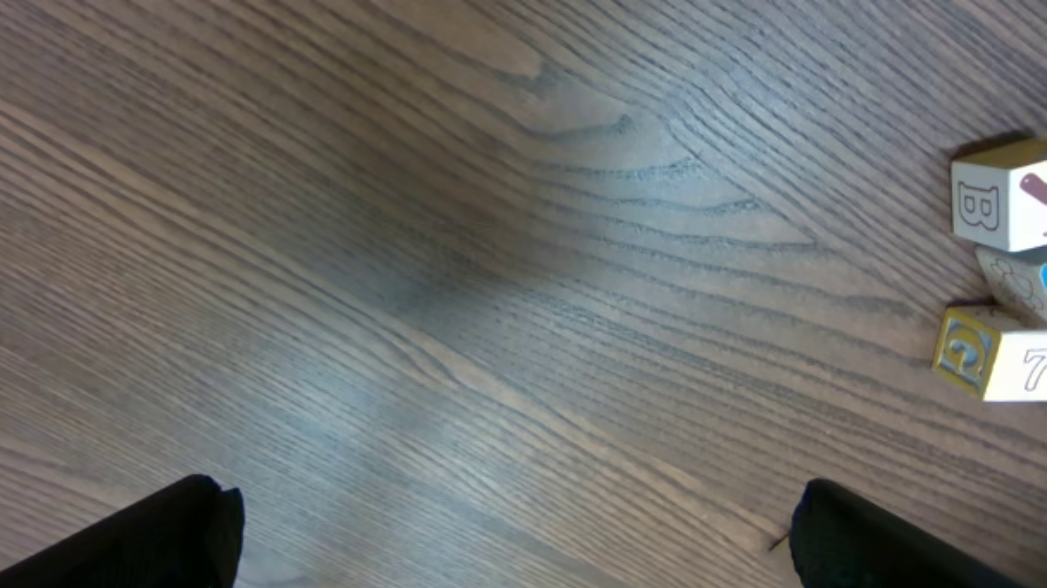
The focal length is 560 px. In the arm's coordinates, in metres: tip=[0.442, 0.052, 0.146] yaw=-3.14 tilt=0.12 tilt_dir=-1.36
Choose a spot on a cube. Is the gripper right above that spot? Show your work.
Cube: pixel (999, 178)
Where the gripper would land: (504, 270)
Gap right in the image: about 0.172 m
Gap up in the image: about 0.044 m
Image right, in the arm's axes = (cos(yaw), sin(yaw)) = (cos(-3.14), sin(-3.14)) = (-1.000, -0.002)
Image up, in the arm's axes = (-sin(yaw), cos(yaw)) = (0.002, -1.000)
Move = gap right * image right + gap up * image up = 0.172 * (-1.000, -0.002) + 0.044 * (0.002, -1.000) = (-0.172, -0.044) m
Goal = tip + move = (0.442, 0.052) + (-0.172, -0.044) = (0.270, 0.008) m
Distance to move = sqrt((-0.172)^2 + (-0.044)^2) = 0.178 m
Lined up (within 0.02 m)? 0.178 >= 0.02, so no
